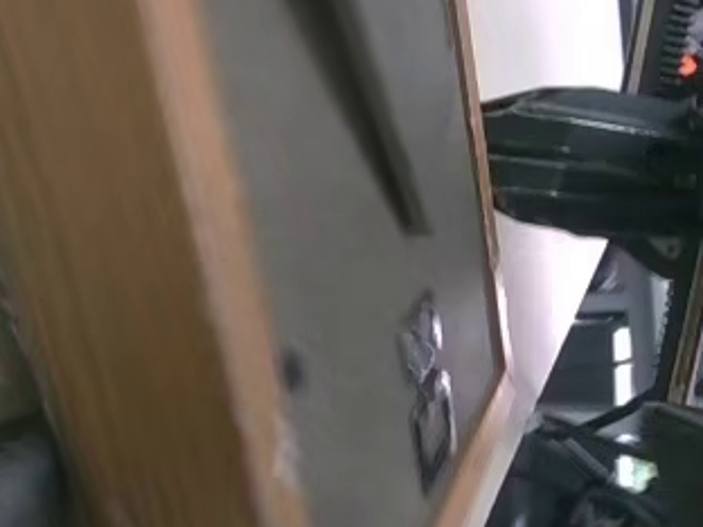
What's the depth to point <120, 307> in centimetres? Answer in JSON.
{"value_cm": 7.2}
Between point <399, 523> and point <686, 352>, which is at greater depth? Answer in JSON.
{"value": "point <686, 352>"}
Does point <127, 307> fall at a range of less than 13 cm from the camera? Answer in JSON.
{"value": true}
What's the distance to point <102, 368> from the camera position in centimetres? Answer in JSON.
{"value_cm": 7.4}
